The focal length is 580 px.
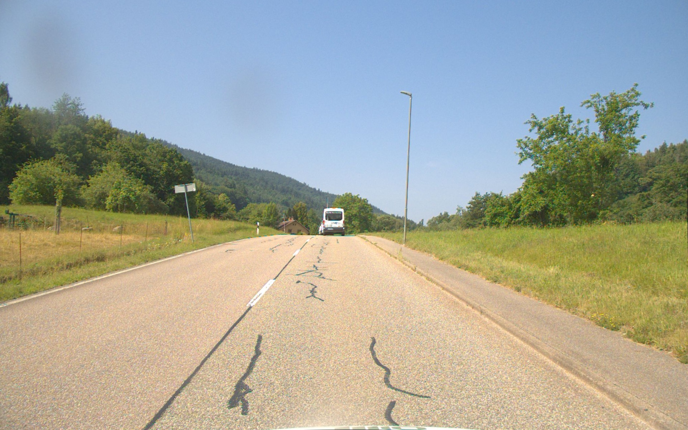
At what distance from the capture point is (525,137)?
2937 cm

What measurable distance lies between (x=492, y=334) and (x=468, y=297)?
290 cm

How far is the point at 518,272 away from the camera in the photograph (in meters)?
13.0

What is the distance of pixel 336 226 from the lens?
52.7 metres

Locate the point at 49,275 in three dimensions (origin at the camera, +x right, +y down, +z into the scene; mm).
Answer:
(-7063, 1431, 13609)

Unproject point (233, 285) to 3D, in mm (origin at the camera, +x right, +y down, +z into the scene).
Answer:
(-2438, 1493, 12186)

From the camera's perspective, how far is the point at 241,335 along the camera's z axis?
23.8 feet

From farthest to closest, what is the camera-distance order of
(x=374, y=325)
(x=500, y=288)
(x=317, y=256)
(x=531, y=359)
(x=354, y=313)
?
(x=317, y=256) > (x=500, y=288) > (x=354, y=313) > (x=374, y=325) > (x=531, y=359)

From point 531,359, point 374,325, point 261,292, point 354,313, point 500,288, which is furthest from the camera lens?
point 500,288

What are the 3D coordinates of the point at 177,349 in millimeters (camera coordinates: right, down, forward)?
(-1941, 1487, 6517)

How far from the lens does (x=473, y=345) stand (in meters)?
7.03

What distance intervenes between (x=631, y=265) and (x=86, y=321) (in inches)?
358

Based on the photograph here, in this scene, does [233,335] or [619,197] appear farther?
[619,197]

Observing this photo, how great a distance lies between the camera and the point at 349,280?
13.8m

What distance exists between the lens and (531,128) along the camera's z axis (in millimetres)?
27793

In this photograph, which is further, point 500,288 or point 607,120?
point 607,120

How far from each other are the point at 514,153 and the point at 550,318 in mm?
21691

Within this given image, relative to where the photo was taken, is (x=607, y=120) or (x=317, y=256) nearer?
(x=317, y=256)

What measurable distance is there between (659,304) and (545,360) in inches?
103

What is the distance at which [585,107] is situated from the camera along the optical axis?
26989mm

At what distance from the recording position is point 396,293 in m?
11.5

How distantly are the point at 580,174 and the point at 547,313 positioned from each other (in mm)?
20466

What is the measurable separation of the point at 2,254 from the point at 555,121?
23.1m
